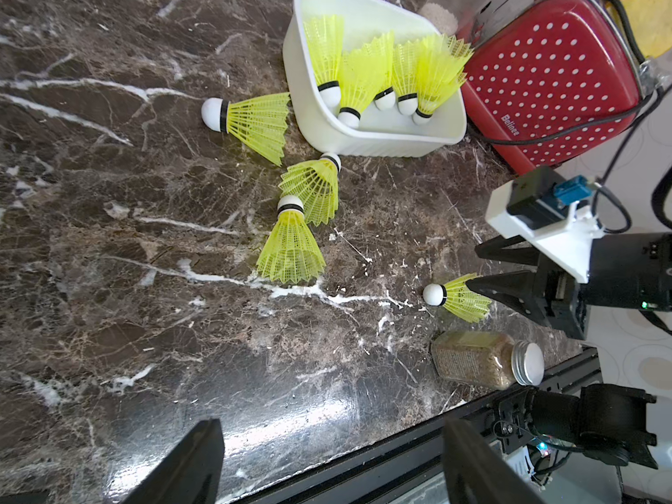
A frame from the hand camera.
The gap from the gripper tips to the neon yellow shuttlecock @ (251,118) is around 25.7 cm.
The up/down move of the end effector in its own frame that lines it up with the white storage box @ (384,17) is 17.6 cm up.
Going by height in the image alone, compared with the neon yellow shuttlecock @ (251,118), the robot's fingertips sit lower.
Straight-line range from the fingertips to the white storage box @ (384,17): 42.7 cm.
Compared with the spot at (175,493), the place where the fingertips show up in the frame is higher.
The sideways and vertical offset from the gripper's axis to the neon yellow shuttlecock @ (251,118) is 7.2 cm to the left and 7.7 cm up.
